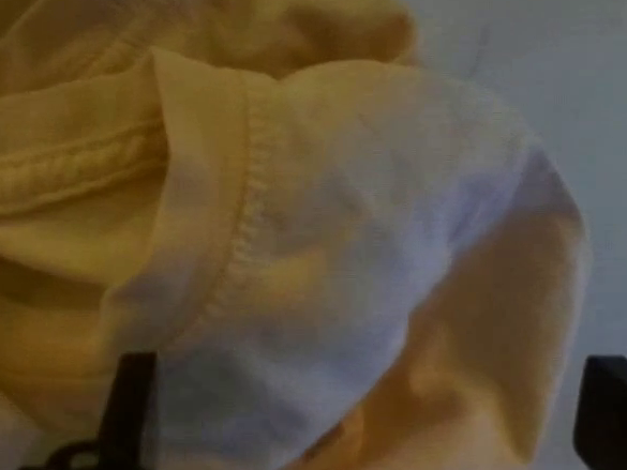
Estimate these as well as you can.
In three-dimensional space, how far apart are the surface at (277,99) and the surface at (83,71) in mm? A rough figure will do. -> 59mm
How far away does the surface at (259,317) sit from the point where this was shot in mm? A rough figure will do. -> 161mm
what is distance of the surface at (277,99) to the camera
[mm] A rough figure will do. -> 160mm
depth from camera for the surface at (80,102)
[mm] A rough figure will do. -> 169mm
From the camera's point of view, how much farther is the surface at (205,47) than the surface at (117,412) in mm? A rough figure will do. -> 69mm
How much is the distance from the surface at (80,102) to the surface at (205,47) in mm? A rough figure will do. -> 40mm
